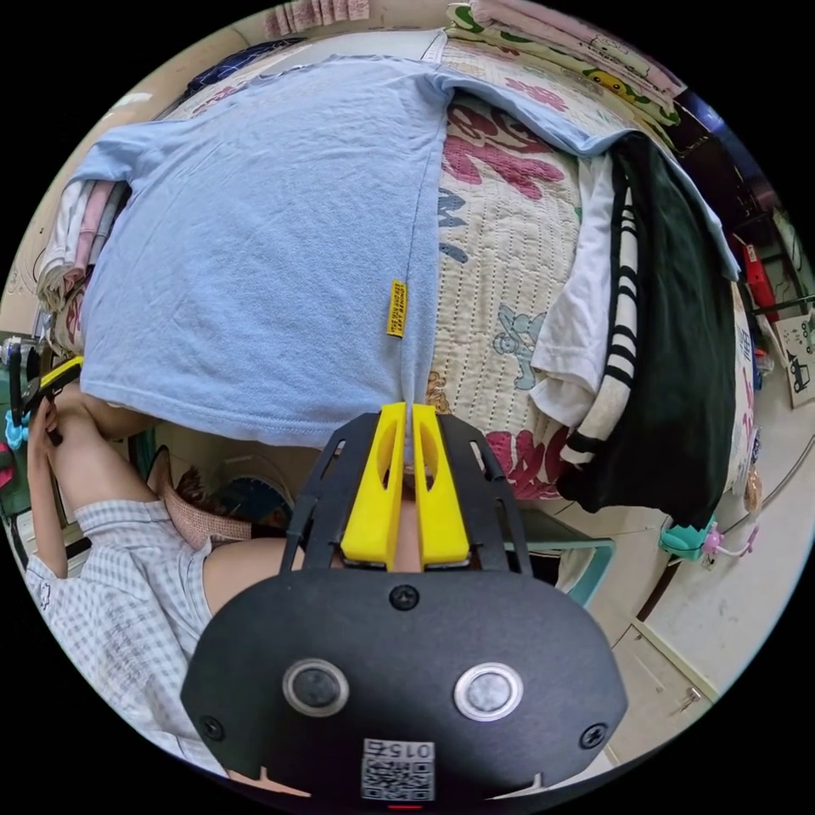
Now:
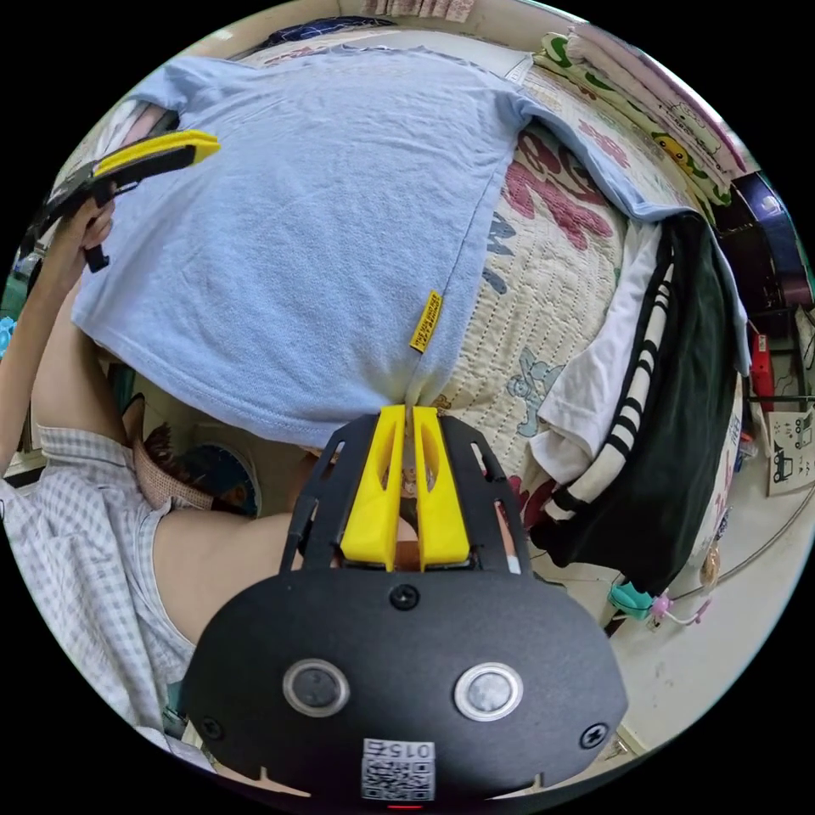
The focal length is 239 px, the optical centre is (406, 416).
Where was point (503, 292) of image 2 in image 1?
[465, 260]
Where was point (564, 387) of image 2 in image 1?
[551, 333]
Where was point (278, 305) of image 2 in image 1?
[264, 325]
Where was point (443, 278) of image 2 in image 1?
[403, 266]
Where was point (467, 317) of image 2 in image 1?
[434, 294]
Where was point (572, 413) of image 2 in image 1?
[563, 354]
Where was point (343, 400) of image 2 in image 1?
[337, 396]
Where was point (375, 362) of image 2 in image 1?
[362, 356]
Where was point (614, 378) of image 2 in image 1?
[596, 310]
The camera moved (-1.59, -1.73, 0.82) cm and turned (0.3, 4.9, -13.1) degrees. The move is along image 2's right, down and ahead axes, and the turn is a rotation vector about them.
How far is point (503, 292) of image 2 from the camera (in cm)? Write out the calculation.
Same point in image 1: (465, 260)
Lens distortion: too large to triangulate
Depth by eye ≈ 17.5 cm
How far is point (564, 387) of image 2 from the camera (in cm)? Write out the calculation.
Same point in image 1: (551, 333)
Lens distortion: too large to triangulate
Depth by eye ≈ 18.4 cm
